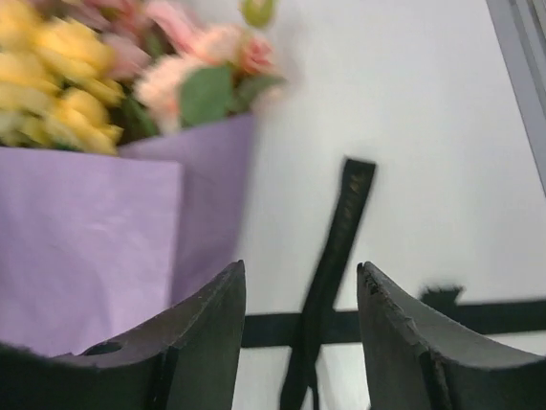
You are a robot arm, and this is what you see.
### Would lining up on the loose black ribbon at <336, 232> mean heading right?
Yes.

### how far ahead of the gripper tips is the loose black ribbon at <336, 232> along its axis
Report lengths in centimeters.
11 cm.

